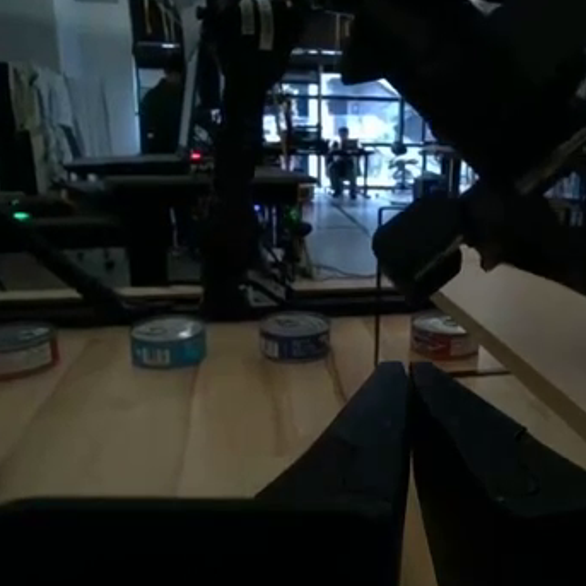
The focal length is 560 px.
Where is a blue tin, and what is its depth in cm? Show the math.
Location: (166, 337)
Opposite edges: (132, 342), (205, 342)
Size in the image = 205 - 132 = 73 px
True size: about 7.6 cm
Distance from the camera = focal length * true size / size in the image = 560 * 7.6 / 73 = 58.3 cm
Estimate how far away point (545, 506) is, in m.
0.056
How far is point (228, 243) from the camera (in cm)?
69.9
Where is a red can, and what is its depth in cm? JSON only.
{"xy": [11, 349], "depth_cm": 55.5}
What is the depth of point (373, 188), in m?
4.115
